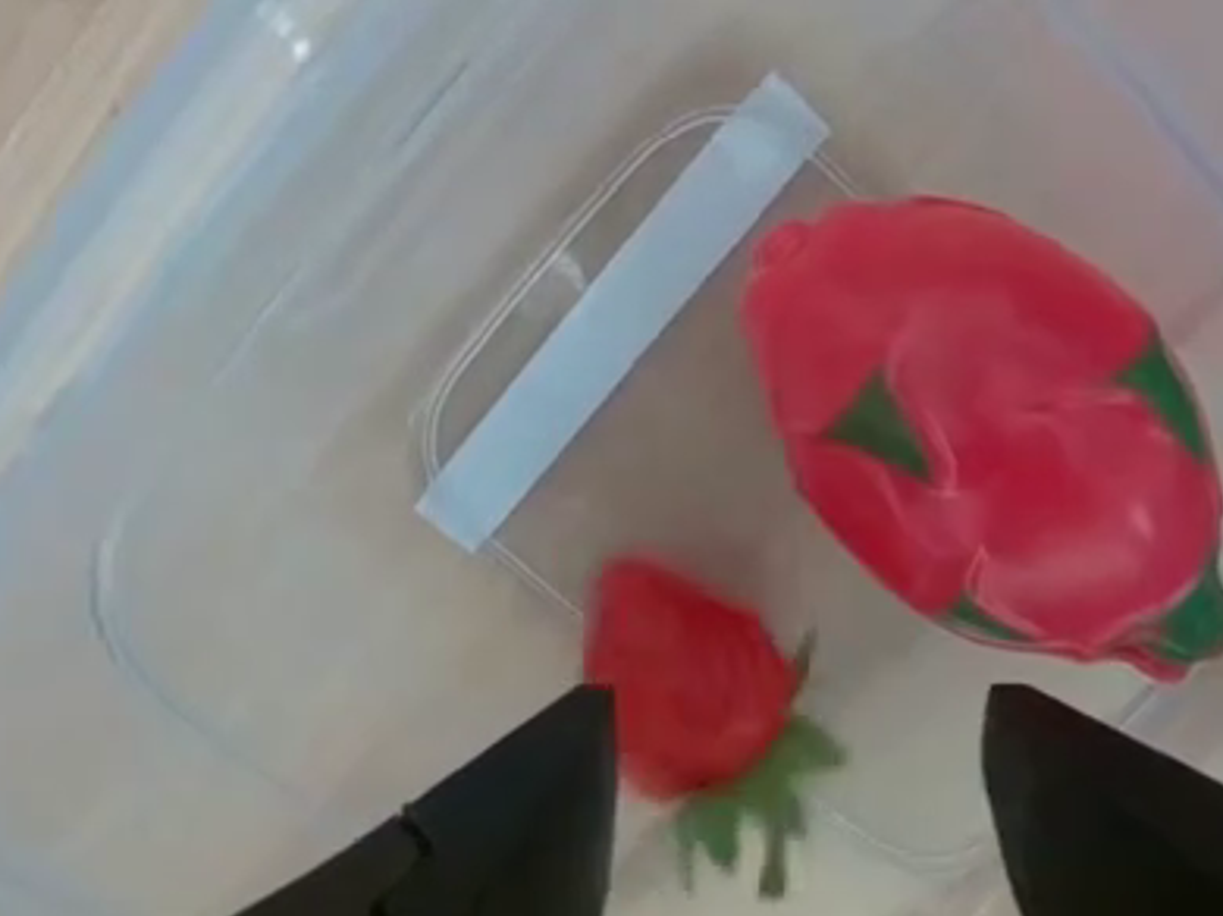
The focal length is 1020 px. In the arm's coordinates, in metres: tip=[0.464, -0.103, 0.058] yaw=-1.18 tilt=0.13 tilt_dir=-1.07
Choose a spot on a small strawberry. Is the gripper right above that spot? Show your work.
Small strawberry: at (688, 685)
Going straight down, the gripper lands at: (734, 564)
Gap right in the picture ~ -0.009 m
Gap up in the picture ~ -0.012 m
Picture right, in the arm's axes = (cos(yaw), sin(yaw)) = (cos(-1.18), sin(-1.18)) = (0.381, -0.925)
Picture up, in the arm's axes = (-sin(yaw), cos(yaw)) = (0.925, 0.381)
Move = gap right * picture right + gap up * picture up = -0.009 * (0.381, -0.925) + (-0.012) * (0.925, 0.381) = (-0.015, 0.004) m
Target = tip + move = (0.464, -0.103) + (-0.015, 0.004) = (0.449, -0.099) m
Length of the move = sqrt((-0.015)**2 + 0.004**2) = 0.016 m
Lined up (within 0.02 m)? 0.016 < 0.02, so yes
